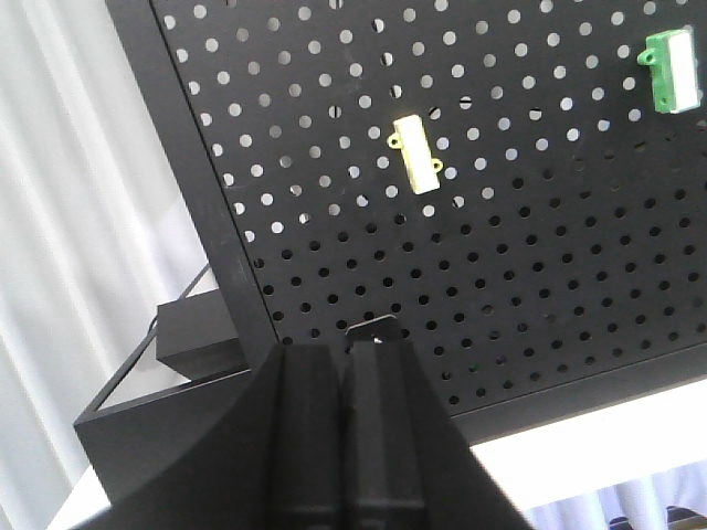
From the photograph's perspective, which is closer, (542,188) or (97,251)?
(542,188)

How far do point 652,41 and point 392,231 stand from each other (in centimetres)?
15.0

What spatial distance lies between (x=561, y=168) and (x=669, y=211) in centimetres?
6.2

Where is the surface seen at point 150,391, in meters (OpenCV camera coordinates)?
(-0.122, 0.096, 0.349)

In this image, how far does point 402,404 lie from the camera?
0.09 metres

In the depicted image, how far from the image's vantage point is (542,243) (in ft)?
0.93

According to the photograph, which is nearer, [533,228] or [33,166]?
[533,228]

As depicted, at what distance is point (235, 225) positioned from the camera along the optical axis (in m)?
0.28

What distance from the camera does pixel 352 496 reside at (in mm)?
70

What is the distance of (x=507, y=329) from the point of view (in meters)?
0.29

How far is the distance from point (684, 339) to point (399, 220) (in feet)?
0.56

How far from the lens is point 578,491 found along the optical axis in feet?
0.94

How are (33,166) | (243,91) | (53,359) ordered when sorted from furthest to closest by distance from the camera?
1. (53,359)
2. (33,166)
3. (243,91)

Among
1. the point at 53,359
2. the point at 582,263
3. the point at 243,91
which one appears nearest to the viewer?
the point at 243,91

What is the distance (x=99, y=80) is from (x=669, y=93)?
90.7cm

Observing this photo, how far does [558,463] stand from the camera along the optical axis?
0.29 m

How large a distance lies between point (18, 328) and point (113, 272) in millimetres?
208

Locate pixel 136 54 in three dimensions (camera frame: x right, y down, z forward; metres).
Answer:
(-0.097, -0.087, 0.257)

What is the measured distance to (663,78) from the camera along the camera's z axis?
256 millimetres

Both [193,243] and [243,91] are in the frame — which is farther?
[193,243]

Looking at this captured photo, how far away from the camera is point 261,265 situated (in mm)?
290

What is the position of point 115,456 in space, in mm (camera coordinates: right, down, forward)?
(-141, 135, 341)

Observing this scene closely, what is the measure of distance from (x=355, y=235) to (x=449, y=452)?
207 millimetres
